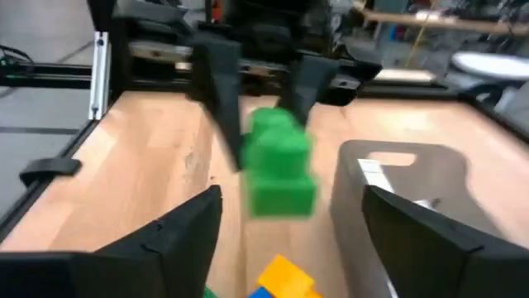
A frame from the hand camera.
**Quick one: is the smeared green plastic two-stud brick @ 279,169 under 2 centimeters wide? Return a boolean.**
False

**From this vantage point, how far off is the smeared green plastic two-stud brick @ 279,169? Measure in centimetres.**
11.6

